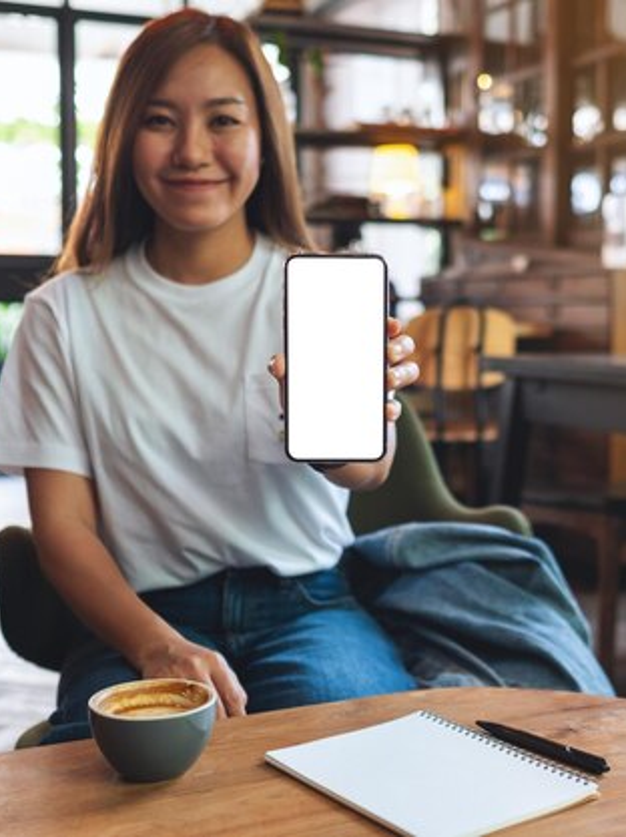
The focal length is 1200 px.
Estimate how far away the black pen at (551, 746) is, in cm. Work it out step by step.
Edge pixels: (475, 723), (610, 769)
Real size parallel to the image plane ~ 10.9 cm
Apparent size = sqrt((610 - 475)**2 + (769 - 723)**2) = 143 px
Distance from the camera = focal length * real size / apparent size = 1200 * 10.9 / 143 = 91.5 cm
